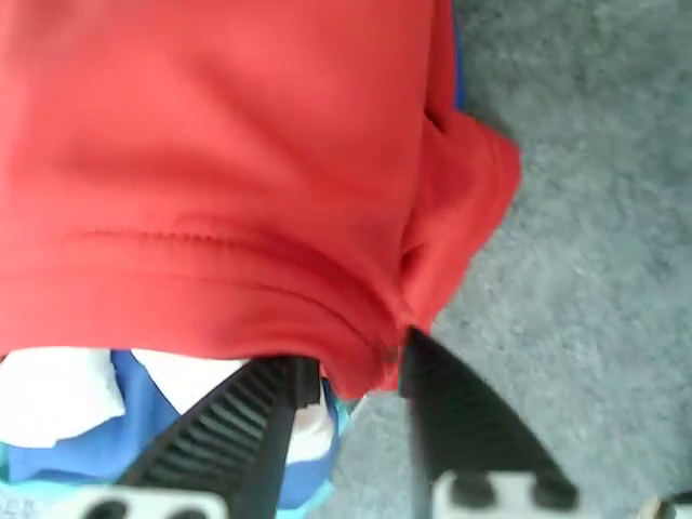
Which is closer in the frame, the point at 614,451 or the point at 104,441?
the point at 104,441

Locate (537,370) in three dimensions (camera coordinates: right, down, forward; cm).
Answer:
(8.9, 5.1, 22.6)

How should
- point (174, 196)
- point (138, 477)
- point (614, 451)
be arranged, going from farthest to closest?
point (614, 451), point (174, 196), point (138, 477)

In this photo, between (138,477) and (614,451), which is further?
(614,451)

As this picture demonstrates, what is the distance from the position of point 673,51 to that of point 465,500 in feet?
0.63

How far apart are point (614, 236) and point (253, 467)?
7.25 inches

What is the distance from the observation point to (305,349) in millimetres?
119

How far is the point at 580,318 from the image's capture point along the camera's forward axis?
8.55 inches

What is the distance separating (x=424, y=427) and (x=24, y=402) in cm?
14.6

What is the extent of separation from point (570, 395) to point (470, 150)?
0.13 m

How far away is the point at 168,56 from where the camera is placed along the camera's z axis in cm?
11.9

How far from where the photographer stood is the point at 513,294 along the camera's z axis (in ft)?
0.72

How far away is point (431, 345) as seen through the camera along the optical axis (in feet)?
0.40

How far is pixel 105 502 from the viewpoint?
0.238 ft

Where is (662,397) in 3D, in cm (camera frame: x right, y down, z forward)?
(14.2, 6.1, 21.9)

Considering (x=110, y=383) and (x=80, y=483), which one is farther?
(x=80, y=483)

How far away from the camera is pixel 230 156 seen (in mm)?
121

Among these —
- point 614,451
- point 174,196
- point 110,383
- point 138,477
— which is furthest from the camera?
point 614,451

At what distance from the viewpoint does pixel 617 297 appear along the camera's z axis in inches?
8.36

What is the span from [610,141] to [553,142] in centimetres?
2.2

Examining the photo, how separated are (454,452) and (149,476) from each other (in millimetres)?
52

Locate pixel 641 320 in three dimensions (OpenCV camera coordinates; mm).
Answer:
(129, 26, 213)

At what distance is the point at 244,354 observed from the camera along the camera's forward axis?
11.5 centimetres
